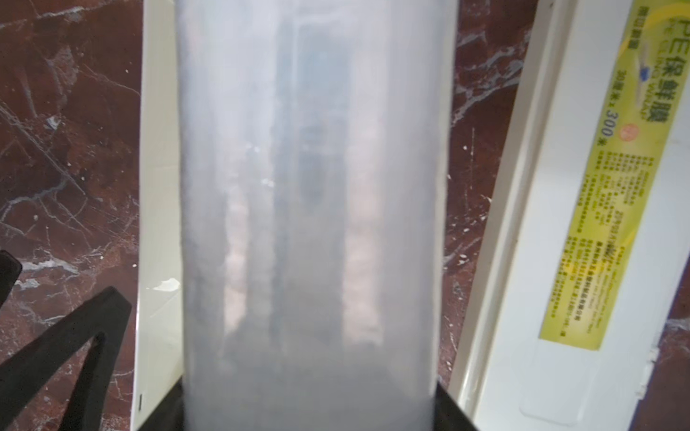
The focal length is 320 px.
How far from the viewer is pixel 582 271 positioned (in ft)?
0.60

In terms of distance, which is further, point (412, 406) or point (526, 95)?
point (526, 95)

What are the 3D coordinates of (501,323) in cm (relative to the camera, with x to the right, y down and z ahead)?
(8.5, 5.5, 19.3)

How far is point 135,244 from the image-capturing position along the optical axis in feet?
0.79

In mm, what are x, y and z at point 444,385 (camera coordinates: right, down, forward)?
(68, 110, 239)

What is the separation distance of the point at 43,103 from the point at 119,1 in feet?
0.34

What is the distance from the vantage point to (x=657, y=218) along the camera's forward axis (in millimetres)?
178

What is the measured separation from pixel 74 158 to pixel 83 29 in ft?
0.30

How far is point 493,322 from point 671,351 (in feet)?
0.38

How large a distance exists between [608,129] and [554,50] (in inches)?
1.77

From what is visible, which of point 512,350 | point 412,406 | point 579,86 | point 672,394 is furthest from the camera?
point 672,394

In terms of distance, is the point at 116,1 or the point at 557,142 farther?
the point at 116,1

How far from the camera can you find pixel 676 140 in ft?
0.56

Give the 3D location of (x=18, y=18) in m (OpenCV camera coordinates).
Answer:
(-0.258, -0.145, 0.212)

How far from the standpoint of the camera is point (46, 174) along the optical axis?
0.23 m

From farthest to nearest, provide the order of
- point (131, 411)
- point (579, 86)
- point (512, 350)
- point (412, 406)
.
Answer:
point (131, 411)
point (512, 350)
point (579, 86)
point (412, 406)

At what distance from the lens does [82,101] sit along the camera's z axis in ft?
0.72

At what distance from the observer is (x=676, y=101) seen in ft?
0.55

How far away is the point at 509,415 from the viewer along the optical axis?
203mm

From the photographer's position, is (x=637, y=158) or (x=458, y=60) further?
(x=458, y=60)

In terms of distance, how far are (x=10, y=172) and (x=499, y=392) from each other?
1.309 ft

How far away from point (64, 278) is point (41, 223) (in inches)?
1.92

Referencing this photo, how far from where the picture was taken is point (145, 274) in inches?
9.63
